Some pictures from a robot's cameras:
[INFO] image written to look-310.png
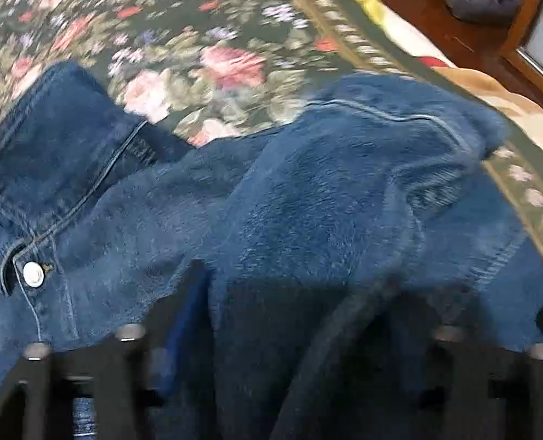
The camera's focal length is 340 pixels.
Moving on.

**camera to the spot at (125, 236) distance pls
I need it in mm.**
173 millimeters

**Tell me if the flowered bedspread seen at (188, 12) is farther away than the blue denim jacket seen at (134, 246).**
yes

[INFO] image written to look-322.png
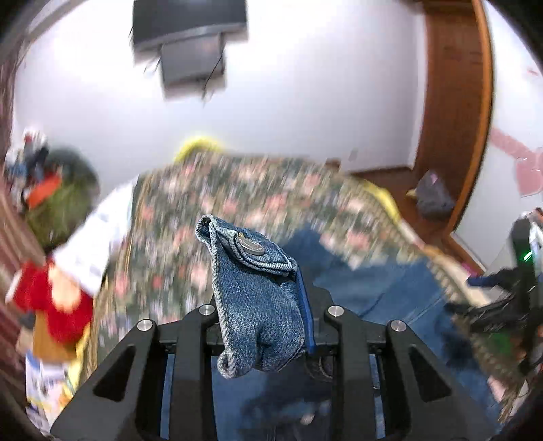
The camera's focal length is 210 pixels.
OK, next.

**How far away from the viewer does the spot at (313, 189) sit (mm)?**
585 millimeters

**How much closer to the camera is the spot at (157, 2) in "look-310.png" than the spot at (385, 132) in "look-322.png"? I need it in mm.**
1385 millimeters

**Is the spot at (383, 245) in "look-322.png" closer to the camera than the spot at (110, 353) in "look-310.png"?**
no

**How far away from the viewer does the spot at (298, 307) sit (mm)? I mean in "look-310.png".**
108 millimeters

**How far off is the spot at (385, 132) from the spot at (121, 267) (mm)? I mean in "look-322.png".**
2152 millimeters

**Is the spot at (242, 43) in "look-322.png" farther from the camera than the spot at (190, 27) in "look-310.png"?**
yes

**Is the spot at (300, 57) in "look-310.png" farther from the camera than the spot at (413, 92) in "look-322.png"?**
no

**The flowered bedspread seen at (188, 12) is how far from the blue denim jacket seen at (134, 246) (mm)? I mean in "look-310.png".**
240 millimeters

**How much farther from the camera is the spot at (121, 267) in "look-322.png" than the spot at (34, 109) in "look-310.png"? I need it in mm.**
245 millimeters

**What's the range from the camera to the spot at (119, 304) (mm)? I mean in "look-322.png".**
303 millimeters

